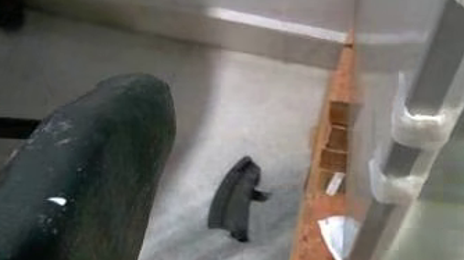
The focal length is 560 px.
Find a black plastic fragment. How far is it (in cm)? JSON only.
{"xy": [234, 200], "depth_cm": 83.9}
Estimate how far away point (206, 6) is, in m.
0.925
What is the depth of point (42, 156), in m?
0.065
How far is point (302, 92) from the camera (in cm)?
95.4
